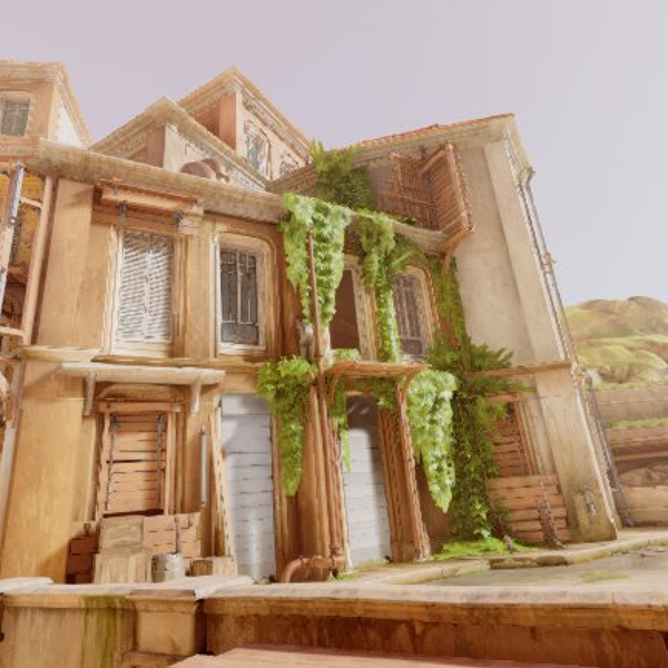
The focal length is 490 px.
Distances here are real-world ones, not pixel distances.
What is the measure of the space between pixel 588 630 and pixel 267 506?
937cm

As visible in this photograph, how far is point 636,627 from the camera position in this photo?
6.88ft

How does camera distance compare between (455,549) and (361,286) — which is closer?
(455,549)

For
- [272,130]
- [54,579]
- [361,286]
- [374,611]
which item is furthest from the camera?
[272,130]

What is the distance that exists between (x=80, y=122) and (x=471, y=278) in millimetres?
21200

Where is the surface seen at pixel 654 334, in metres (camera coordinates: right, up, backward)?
(19.25, 0.10, -29.98)

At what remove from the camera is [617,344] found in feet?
91.5

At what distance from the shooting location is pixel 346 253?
46.0 ft

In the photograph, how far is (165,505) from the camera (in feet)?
31.7

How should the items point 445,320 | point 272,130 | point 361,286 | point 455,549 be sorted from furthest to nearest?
point 272,130
point 445,320
point 361,286
point 455,549

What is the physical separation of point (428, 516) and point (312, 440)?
3.98 metres

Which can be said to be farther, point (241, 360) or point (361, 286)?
point (361, 286)

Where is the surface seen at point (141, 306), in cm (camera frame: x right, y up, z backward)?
(-430, 65, -1091)

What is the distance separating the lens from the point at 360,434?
12.6m

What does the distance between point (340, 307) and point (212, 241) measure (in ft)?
26.2

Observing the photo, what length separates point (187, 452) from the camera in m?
10.2

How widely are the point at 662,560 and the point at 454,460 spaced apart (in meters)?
4.81

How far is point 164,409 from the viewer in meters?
10.1

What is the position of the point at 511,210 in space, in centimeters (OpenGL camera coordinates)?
(565, 399, -1566)

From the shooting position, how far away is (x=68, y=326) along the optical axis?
31.5 ft

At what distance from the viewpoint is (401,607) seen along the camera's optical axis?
2586 millimetres

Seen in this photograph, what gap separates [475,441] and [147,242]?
10.00m

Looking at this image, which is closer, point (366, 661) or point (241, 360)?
point (366, 661)
